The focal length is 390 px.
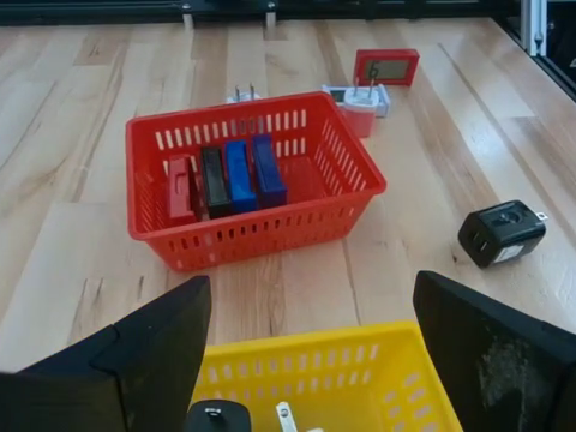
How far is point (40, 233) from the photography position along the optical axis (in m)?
0.278

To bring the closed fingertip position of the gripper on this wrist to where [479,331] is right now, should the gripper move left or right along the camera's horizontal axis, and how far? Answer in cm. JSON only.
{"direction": "right", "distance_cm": 3.0}

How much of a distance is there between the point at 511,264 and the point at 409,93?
0.718 ft

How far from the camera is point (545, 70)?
45.1cm

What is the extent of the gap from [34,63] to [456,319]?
521 mm

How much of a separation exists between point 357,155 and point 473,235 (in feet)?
0.317

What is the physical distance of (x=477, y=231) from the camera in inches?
10.25

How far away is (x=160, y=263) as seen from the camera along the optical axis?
0.263m

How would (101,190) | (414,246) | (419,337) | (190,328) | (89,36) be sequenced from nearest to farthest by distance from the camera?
(190,328)
(419,337)
(414,246)
(101,190)
(89,36)

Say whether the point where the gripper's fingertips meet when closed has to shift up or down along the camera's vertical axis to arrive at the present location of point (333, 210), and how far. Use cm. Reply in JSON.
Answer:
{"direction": "up", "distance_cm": 2.3}

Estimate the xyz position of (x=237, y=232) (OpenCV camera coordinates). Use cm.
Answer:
(-3.0, 1.0, 23.0)

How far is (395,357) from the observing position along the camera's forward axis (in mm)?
186

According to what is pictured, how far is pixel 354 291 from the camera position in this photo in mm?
254

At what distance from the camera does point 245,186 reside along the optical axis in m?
0.262

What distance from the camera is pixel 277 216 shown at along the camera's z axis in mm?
228

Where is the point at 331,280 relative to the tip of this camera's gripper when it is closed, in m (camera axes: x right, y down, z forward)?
(0.021, 0.023, 0.149)

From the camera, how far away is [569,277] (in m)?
0.264

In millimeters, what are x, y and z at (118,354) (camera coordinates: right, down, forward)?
(-27, 22, 61)

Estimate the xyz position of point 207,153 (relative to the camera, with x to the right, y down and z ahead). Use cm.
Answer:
(-5.9, -4.6, 28.3)

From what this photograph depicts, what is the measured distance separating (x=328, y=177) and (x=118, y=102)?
0.235 meters

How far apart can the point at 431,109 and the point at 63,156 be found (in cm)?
35.0

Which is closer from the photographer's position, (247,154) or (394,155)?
(247,154)

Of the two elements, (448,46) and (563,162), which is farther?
(448,46)

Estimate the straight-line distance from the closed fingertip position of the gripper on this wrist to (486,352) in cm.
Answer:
4.6

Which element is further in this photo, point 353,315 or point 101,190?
point 101,190

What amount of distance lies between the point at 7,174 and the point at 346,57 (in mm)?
369

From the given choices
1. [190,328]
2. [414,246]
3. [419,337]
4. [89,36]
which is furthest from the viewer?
[89,36]
